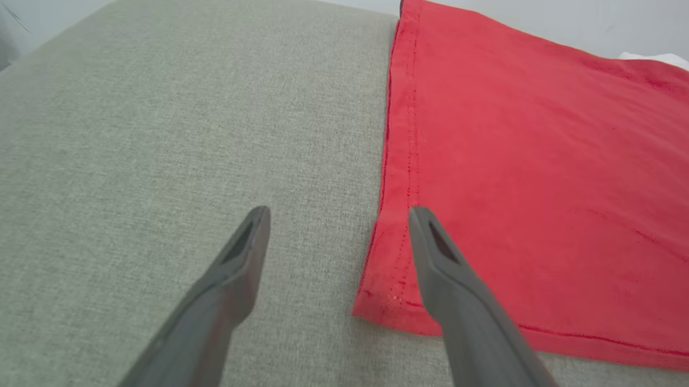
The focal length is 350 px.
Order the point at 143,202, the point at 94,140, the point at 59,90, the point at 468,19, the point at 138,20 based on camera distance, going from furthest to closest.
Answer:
the point at 468,19 > the point at 138,20 > the point at 59,90 > the point at 94,140 > the point at 143,202

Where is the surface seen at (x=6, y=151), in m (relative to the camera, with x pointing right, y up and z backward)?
(-0.175, 0.022, -0.166)

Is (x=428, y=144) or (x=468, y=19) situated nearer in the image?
(x=428, y=144)

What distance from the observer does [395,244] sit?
0.150 meters

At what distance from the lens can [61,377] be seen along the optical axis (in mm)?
111

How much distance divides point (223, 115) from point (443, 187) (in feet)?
0.422

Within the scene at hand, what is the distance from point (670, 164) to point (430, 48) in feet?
0.591

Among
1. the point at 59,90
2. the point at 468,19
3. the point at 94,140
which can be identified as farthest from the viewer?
the point at 468,19

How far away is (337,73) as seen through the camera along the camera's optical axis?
23.8 centimetres

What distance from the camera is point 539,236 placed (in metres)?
0.167

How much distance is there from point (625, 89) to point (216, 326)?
1.204 feet

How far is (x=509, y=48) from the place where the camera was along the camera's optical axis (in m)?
0.302

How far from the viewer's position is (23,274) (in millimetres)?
128

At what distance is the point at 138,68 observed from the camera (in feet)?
0.738

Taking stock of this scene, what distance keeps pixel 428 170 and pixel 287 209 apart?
77 millimetres

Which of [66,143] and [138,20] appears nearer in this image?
[66,143]

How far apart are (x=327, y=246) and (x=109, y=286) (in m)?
0.087

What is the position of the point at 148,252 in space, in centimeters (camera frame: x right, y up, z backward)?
(-8.1, -2.4, -14.0)

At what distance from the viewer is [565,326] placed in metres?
0.143

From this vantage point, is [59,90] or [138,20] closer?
[59,90]

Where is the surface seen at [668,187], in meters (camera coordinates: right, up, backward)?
(0.192, 0.003, -0.203)

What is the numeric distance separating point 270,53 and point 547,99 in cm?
20.5

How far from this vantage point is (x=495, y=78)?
0.262 meters
